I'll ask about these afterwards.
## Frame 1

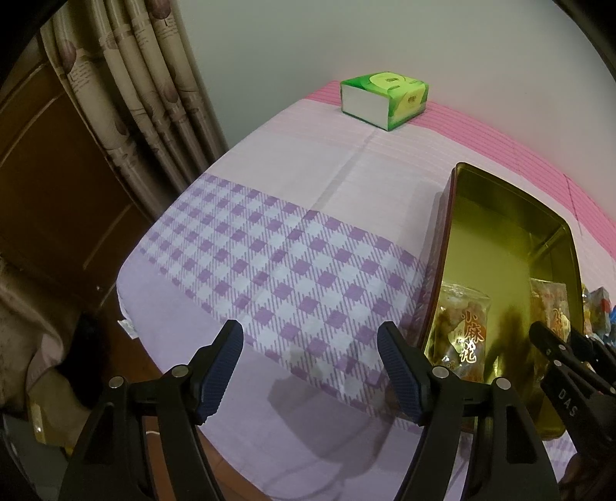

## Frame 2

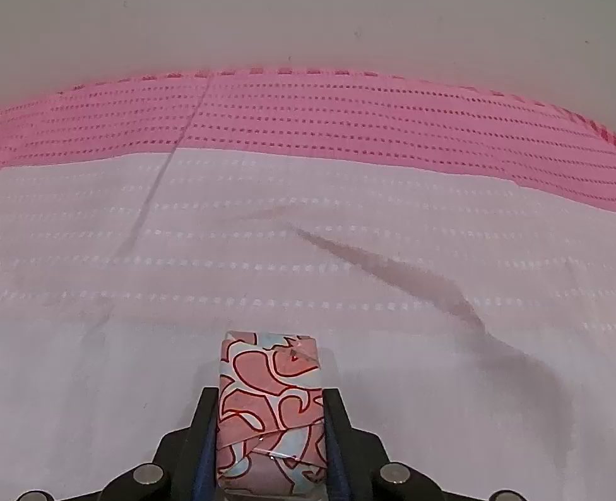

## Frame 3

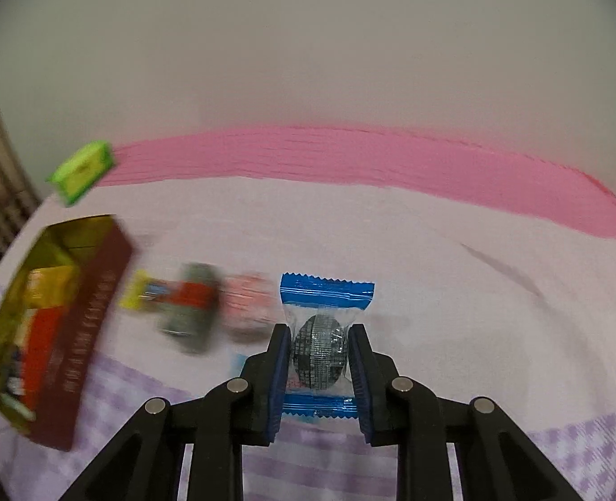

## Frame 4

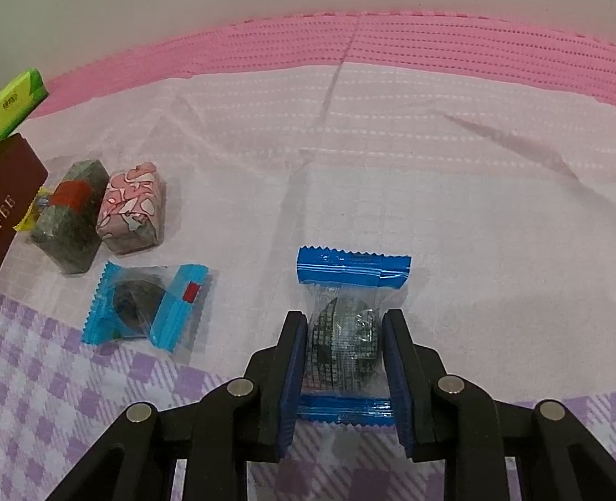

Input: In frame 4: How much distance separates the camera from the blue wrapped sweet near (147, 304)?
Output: Depth: 12.6 centimetres.
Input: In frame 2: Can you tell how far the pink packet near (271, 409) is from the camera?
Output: Depth: 9.5 centimetres.
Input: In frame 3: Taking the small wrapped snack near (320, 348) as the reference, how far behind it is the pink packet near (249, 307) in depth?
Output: It's 7.6 centimetres farther away.
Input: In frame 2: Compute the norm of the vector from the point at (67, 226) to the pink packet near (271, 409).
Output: 15.3 centimetres or so.
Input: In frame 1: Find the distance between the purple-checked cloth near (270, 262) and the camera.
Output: About 21.0 centimetres from the camera.
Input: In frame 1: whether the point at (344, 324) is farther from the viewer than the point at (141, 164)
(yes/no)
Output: No.
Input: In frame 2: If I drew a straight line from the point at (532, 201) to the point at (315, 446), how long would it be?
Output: I'd say 22.1 centimetres.
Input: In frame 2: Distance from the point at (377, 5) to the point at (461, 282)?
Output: About 26.7 centimetres.
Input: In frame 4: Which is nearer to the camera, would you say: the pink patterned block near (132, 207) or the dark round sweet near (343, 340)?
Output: The dark round sweet, it seems.
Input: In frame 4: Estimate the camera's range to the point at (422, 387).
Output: Close to 7.7 centimetres.
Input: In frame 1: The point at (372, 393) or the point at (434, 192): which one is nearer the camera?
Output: The nearer one is the point at (372, 393).
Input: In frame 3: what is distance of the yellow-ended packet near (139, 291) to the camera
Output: About 20.1 centimetres from the camera.
